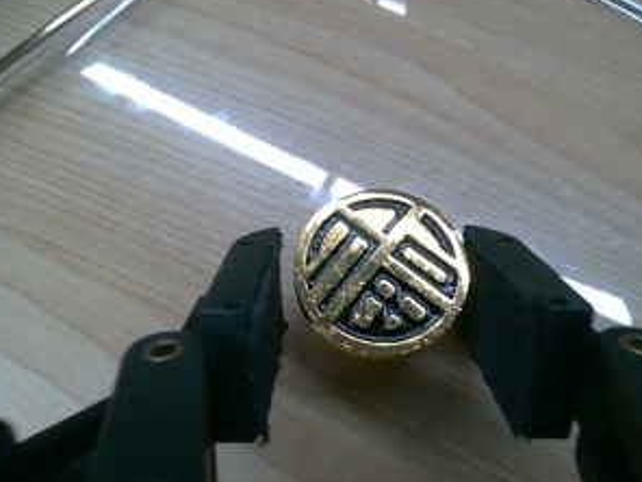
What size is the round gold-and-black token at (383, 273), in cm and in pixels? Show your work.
Real span ~ 3.2 cm
Opposite edges: (296, 273), (469, 273)
Span in pixels = 469 - 296 = 173 px
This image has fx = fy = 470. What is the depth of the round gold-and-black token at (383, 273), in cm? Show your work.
Distance = focal length * real span / span in pixels = 470 * 3.2 / 173 = 8.7 cm
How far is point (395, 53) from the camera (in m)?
0.143
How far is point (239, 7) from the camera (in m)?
0.152
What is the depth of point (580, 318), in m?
0.067
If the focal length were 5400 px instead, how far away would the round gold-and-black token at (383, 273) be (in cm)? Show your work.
Distance = focal length * real span / span in pixels = 5400 * 3.2 / 173 = 99.9 cm
